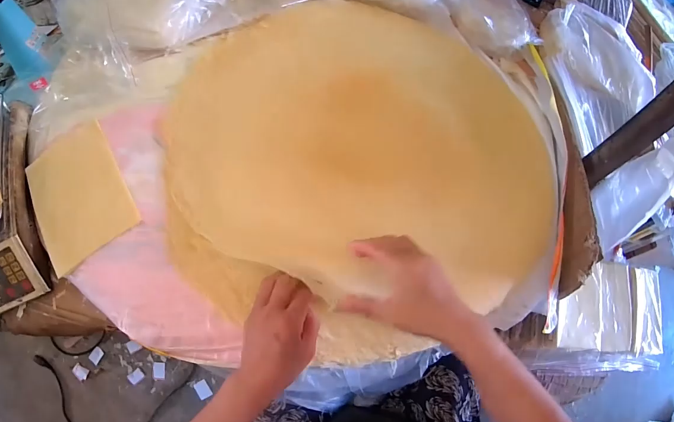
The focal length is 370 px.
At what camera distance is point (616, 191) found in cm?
47.5

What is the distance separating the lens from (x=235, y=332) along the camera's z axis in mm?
384

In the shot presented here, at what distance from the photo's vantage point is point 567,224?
19.35 inches

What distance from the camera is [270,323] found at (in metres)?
0.335

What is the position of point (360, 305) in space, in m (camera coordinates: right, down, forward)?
(0.024, 0.090, 0.344)

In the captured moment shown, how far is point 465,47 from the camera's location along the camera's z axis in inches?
24.50

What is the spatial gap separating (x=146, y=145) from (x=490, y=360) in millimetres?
485

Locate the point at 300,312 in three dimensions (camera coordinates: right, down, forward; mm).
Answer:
(-35, 99, 346)

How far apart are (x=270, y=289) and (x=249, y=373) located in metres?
0.089

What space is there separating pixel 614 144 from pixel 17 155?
2.979ft

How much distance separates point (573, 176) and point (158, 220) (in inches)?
23.41

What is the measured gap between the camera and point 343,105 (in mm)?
516

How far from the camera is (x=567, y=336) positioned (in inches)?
22.20

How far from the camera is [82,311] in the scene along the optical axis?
0.400m

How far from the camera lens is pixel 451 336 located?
1.010 ft

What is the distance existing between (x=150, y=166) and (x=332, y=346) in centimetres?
32.5

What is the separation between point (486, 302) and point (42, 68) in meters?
0.811

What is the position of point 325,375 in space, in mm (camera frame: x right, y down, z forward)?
(-12, 198, 414)
